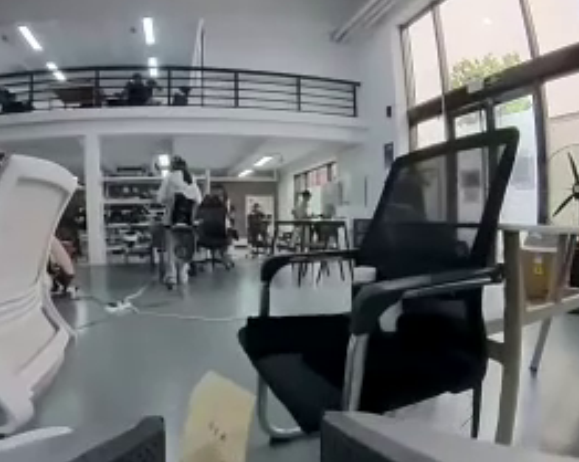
The 3D distance between the point at <427, 87> and the point at <45, 34> comes to 6.9 metres.
In the comparison between the point at <158, 345> and the point at <96, 40>, the closer to the camera is the point at <158, 345>.
The 3D distance between the point at <264, 16> and the point at <394, 242> comes to 6.5 metres.
Measured in 3D, the distance from the point at <158, 345> to the point at <129, 9> is 6.0 metres.
The camera's distance to the point at <394, 242> comes out to 0.9 metres.
The point at <129, 9> lies at roughly 5.0 metres from the camera.
